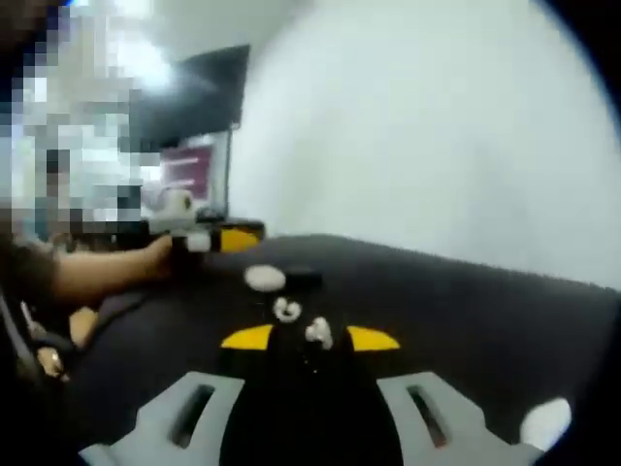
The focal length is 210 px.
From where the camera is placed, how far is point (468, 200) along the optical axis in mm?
393

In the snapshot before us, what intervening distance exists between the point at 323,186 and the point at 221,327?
0.78m

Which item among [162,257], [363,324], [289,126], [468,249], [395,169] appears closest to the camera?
[363,324]

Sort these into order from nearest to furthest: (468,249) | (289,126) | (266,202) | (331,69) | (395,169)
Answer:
(468,249), (395,169), (331,69), (289,126), (266,202)

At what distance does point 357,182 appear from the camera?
713 mm

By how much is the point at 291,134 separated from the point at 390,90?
0.65m

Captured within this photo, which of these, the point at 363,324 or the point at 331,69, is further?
the point at 331,69

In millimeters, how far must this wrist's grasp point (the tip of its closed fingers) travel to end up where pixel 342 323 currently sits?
83

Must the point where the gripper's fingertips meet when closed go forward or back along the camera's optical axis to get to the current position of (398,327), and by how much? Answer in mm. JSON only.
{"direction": "forward", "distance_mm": 53}

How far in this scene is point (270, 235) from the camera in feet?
4.55

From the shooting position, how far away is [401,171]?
56.0 cm

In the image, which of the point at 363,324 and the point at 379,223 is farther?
the point at 379,223

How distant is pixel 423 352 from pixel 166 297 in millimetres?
313

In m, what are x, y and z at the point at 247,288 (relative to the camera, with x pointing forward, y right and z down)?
(0.286, -0.093, 0.080)

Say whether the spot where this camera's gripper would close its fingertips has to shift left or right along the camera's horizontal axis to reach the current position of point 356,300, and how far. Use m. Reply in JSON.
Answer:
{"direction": "right", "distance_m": 0.047}

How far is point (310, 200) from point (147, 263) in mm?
798

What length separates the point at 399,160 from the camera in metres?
0.56

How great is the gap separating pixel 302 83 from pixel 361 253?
0.99 metres

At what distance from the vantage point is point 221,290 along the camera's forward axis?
0.894 feet

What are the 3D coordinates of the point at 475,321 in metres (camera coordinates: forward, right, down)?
(0.160, 0.185, 0.098)

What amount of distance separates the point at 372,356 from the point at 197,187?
74.5 centimetres

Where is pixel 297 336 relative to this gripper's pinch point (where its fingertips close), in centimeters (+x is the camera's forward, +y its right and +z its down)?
(4.9, -2.4, 4.0)

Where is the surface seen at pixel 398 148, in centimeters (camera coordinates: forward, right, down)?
(55.4, 26.8, -26.6)

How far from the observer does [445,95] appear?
14.60 inches

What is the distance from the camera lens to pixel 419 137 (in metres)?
0.48

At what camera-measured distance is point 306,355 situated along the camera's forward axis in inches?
5.82

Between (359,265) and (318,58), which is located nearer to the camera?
(359,265)
